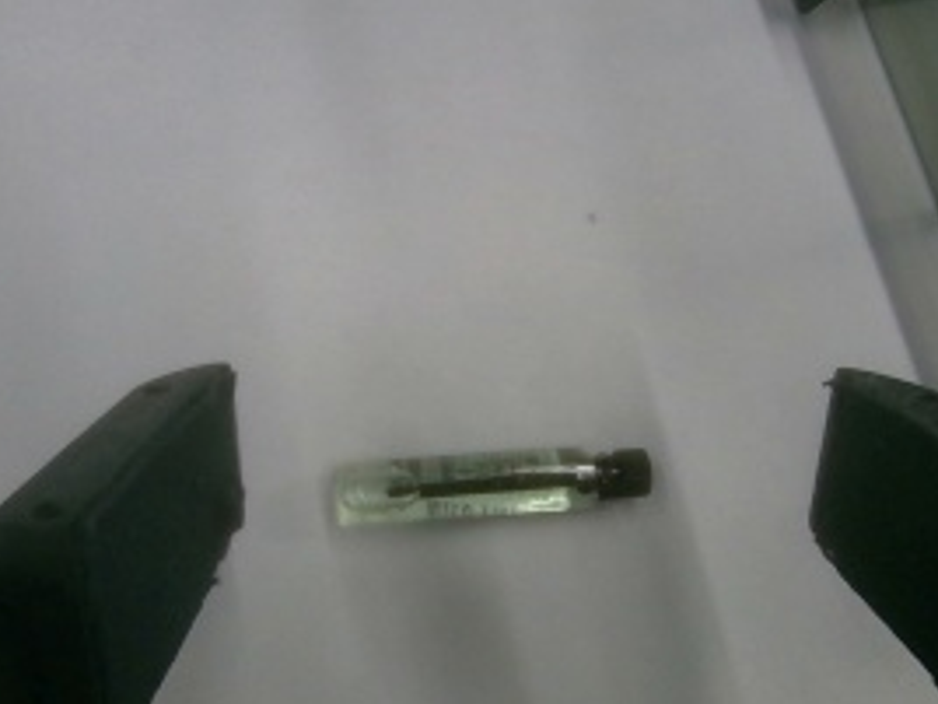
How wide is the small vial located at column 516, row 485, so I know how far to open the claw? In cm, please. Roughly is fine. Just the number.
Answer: 1
